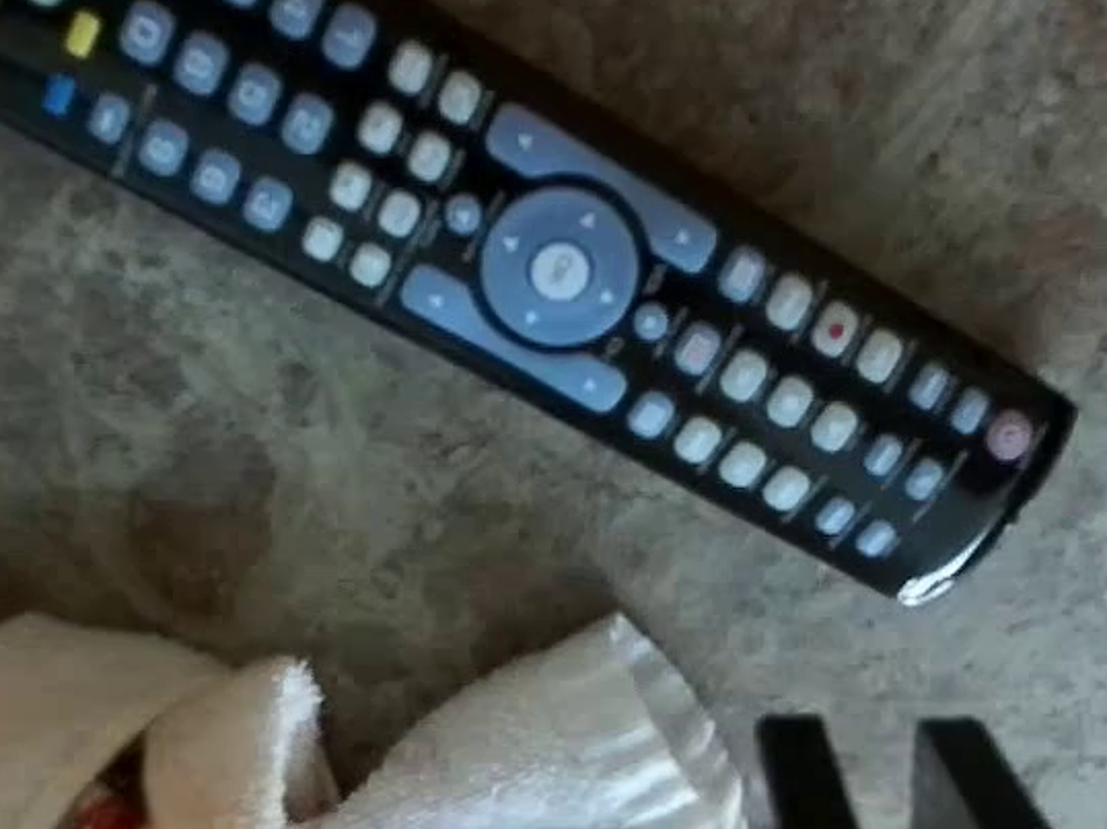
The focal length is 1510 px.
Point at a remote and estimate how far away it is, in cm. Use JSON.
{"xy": [120, 5], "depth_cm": 21.7}
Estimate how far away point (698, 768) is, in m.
0.310
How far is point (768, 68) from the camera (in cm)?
25.4
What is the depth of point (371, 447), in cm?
28.5
